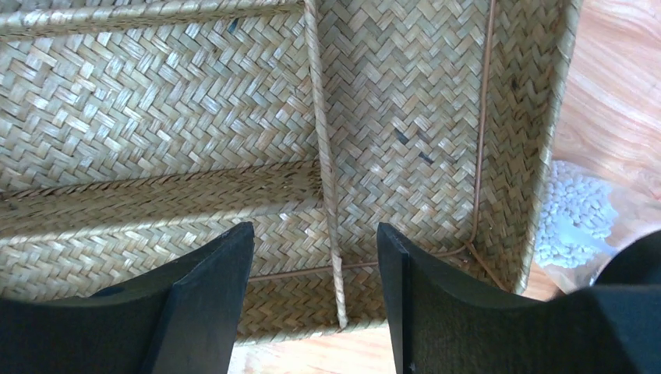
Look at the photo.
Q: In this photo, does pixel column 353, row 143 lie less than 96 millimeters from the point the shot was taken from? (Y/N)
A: N.
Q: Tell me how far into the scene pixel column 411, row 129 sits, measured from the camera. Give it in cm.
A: About 20.3 centimeters.
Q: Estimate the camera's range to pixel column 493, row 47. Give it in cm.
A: About 18.4 centimeters.
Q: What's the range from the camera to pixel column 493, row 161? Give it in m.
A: About 0.202 meters.
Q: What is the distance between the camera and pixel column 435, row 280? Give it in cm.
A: About 8.0 centimeters.
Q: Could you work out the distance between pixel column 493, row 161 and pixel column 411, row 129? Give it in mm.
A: About 53 millimeters.
